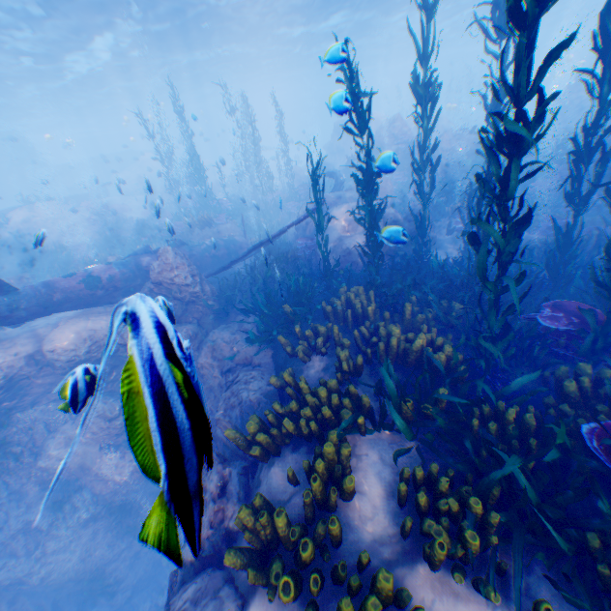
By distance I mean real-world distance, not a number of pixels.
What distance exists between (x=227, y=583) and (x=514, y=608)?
3.13 metres

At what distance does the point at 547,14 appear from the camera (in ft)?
133

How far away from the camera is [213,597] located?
359cm

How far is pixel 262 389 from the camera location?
6458mm

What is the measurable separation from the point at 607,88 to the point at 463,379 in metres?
5.38

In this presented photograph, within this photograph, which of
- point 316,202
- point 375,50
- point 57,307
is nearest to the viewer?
point 316,202

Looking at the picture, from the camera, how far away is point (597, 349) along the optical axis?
495 cm

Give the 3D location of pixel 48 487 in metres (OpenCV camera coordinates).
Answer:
(-8.24, 5.85, 9.98)

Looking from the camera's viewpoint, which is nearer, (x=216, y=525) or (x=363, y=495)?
(x=363, y=495)

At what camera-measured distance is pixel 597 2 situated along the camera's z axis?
3938 centimetres

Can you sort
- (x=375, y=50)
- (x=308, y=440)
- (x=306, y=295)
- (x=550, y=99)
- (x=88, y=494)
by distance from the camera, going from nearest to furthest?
(x=550, y=99)
(x=308, y=440)
(x=306, y=295)
(x=88, y=494)
(x=375, y=50)

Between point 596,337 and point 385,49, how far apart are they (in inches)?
2069

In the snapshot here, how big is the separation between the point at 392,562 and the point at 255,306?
720 cm

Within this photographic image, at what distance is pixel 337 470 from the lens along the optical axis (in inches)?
149

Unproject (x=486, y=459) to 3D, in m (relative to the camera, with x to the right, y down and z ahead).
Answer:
(2.40, 2.04, 4.09)

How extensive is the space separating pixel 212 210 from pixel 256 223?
3029 mm

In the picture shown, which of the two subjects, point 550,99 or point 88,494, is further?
point 88,494

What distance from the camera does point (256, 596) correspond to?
10.9 ft

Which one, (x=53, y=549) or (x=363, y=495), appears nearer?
(x=363, y=495)

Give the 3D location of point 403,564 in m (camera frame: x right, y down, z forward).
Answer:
(1.05, 2.78, 3.33)

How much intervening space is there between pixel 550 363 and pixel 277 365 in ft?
16.8

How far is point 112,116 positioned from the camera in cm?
5354

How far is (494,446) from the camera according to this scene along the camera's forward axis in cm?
352
